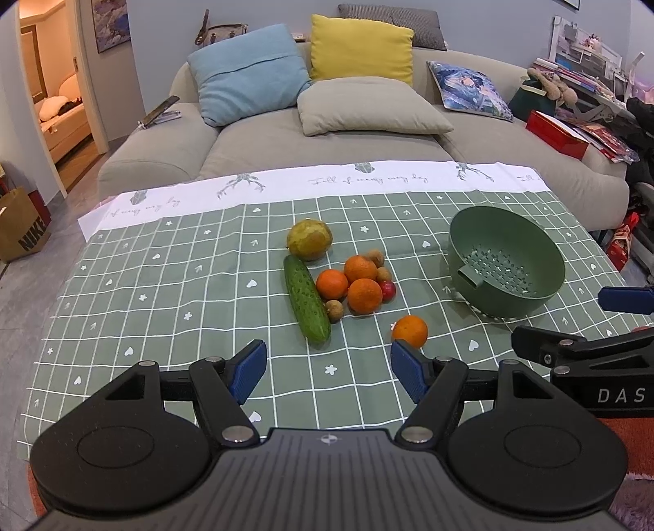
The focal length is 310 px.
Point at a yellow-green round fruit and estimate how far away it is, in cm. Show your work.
Location: (310, 238)
Edges: (298, 256), (321, 221)
Span in pixels = sqrt((321 - 298)^2 + (256 - 221)^2) = 42 px
Physical span ≈ 6.3 cm
Depth = focal length * physical span / span in pixels = 310 * 6.3 / 42 = 46.5 cm
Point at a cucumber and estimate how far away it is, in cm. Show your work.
Location: (307, 305)
Edges: (291, 304), (318, 293)
Span in pixels = sqrt((318 - 291)^2 + (304 - 293)^2) = 29 px
Physical span ≈ 3.8 cm
Depth = focal length * physical span / span in pixels = 310 * 3.8 / 29 = 40.6 cm
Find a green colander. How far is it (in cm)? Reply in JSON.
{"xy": [507, 266], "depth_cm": 46.0}
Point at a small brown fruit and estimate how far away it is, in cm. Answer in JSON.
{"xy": [334, 309], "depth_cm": 38.6}
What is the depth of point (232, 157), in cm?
77.6
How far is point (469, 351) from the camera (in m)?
0.356
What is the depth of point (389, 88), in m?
0.891
